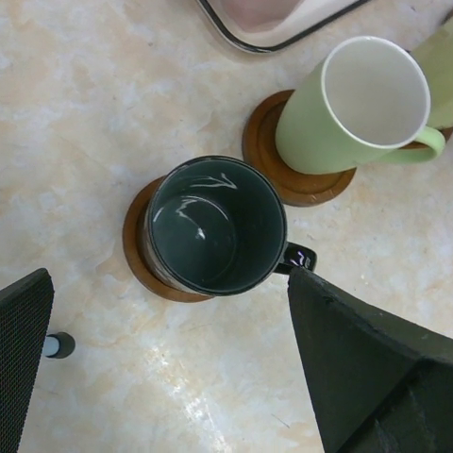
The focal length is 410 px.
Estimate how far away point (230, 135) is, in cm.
37.1
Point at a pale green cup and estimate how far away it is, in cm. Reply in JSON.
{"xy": [356, 110], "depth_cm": 32.9}
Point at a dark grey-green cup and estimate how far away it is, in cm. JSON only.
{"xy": [214, 244], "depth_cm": 34.6}
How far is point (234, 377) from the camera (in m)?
0.34
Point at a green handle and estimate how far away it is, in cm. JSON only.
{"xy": [431, 137], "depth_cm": 29.2}
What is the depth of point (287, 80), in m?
0.39
